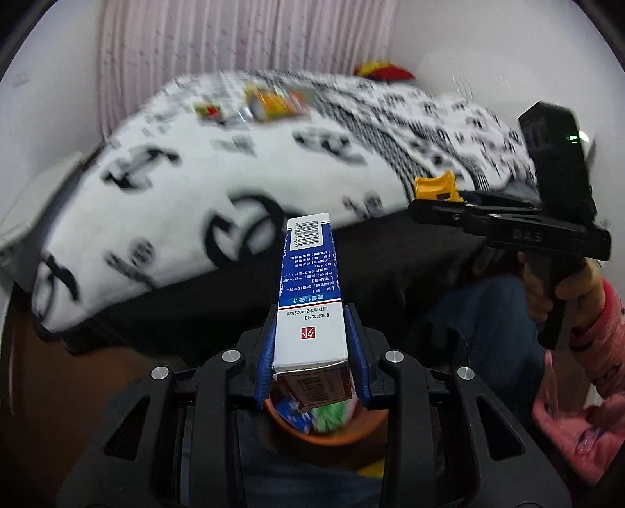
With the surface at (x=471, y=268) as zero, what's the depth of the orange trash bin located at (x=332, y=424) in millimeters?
-165 mm
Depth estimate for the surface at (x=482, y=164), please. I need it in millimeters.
479 mm
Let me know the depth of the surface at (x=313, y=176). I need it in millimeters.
280 mm
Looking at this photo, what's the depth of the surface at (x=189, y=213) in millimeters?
216 mm
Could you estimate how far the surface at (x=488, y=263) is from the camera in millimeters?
585 mm
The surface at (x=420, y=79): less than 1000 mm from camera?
No
